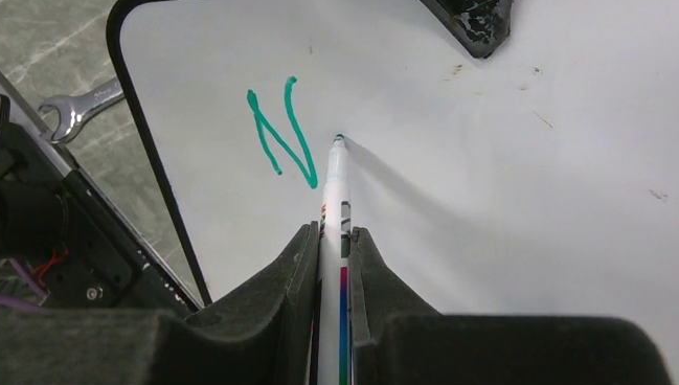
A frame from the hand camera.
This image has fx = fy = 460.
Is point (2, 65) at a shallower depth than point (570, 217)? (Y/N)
N.

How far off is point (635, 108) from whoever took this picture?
15.6 centimetres.

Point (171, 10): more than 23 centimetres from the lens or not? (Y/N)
N.

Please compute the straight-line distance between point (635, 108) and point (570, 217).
5.0 centimetres.

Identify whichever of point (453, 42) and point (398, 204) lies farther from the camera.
Point (398, 204).

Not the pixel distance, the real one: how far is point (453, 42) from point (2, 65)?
47.0 centimetres.

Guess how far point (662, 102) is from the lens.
15.3 centimetres.

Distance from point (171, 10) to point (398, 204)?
11.9 centimetres.

